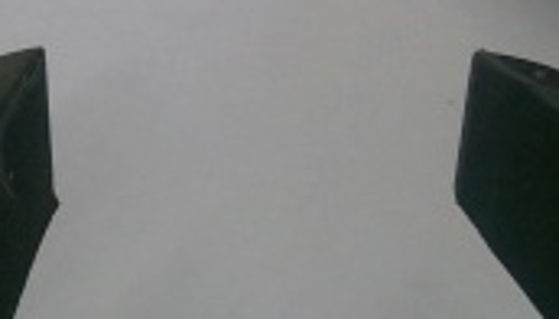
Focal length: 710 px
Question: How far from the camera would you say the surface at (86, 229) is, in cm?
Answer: Roughly 19.3 centimeters.

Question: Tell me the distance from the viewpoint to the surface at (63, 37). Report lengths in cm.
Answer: The camera is 22.0 centimeters from the surface at (63, 37).

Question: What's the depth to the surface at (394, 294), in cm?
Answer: 22.6 centimeters or so.

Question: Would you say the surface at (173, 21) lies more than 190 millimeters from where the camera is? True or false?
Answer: True.

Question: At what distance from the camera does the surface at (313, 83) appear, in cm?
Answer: Around 25.5 centimeters.

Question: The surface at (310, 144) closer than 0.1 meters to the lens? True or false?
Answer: False.

